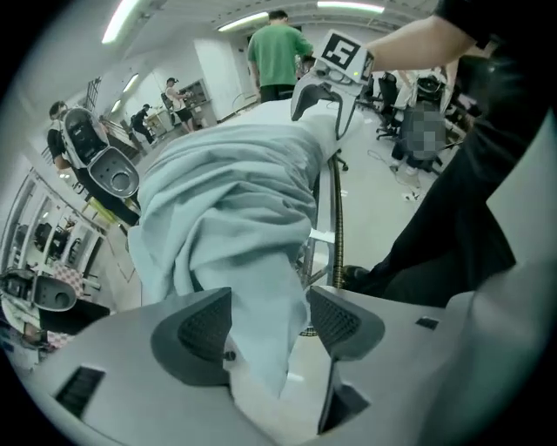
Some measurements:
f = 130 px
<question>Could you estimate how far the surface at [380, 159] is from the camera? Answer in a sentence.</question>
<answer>Measured from the camera, the surface at [380, 159] is 54.9 in away.</answer>
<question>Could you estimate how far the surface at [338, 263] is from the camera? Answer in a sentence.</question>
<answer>Measured from the camera, the surface at [338, 263] is 8.4 in away.</answer>
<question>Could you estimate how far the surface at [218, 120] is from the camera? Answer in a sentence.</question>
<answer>Measured from the camera, the surface at [218, 120] is 111.6 in away.</answer>
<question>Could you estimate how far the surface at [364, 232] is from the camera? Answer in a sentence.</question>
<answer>Measured from the camera, the surface at [364, 232] is 36.6 in away.</answer>
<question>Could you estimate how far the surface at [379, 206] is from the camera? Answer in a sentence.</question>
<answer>Measured from the camera, the surface at [379, 206] is 40.4 in away.</answer>
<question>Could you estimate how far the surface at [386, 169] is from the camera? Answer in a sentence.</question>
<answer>Measured from the camera, the surface at [386, 169] is 50.7 in away.</answer>
